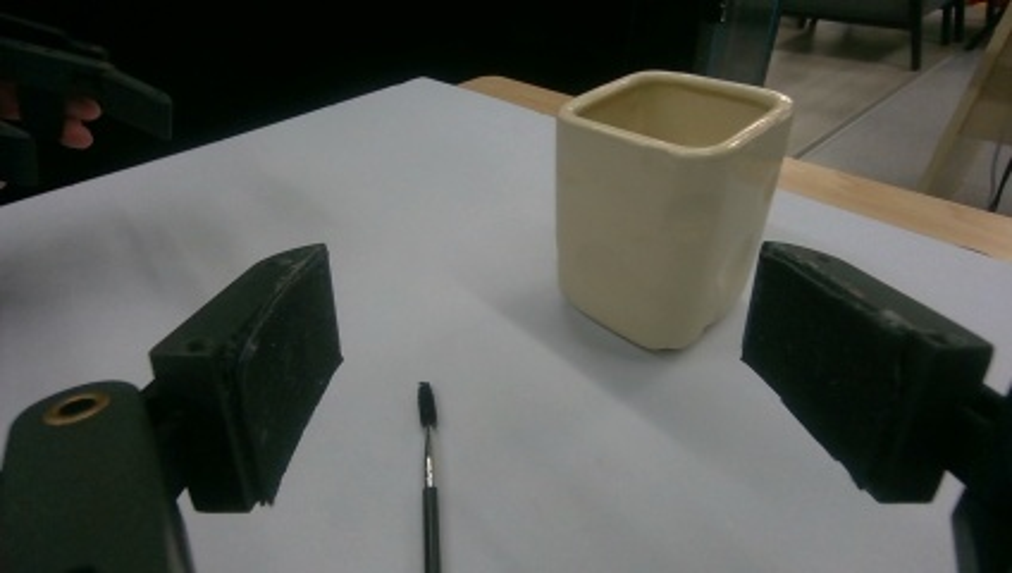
Quick one: in the image, is the cup at (659, 275) right of the brush handle at (430, 495) or left of it?
right
To bring the pen at (426, 399) to the cup at (659, 275), is the motion to the right or to the left in the image?
right
Tell me whether the pen at (426, 399) needs to go down or up in the image to reach the cup at (659, 275).
up
Does the cup at (659, 275) have a width larger than 2 inches?
yes
